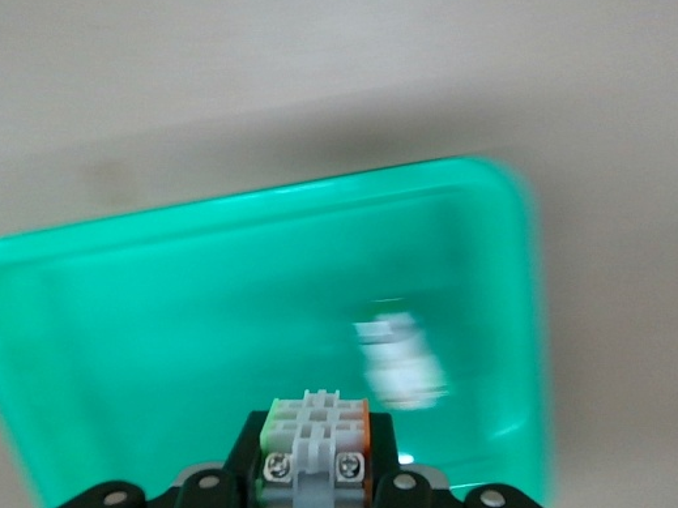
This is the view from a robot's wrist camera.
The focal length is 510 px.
What's the z-distance of the spot at pixel (636, 457) from the camera? -> ~0.362 m
Estimate how far the spot at pixel (186, 479) lies from the spot at pixel (169, 284) in the physical scene. -> ~0.215 m
does the spot at pixel (665, 248) sit closer to the lens than the spot at pixel (186, 479) does
Answer yes or no. -> no
From where this photo was taken, how far away is the spot at pixel (169, 284)? -> ~0.319 m
Estimate the camera's range to the spot at pixel (467, 378). -> ~0.338 m
